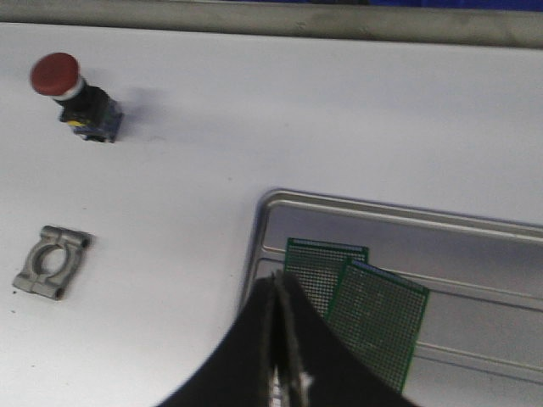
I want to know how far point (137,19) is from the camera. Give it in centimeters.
42 centimeters

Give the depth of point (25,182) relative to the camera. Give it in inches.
15 inches

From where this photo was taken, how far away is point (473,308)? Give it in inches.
11 inches

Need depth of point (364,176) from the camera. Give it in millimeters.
332 millimeters

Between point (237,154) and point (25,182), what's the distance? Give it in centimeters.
19 centimeters

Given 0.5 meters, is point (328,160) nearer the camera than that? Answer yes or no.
Yes

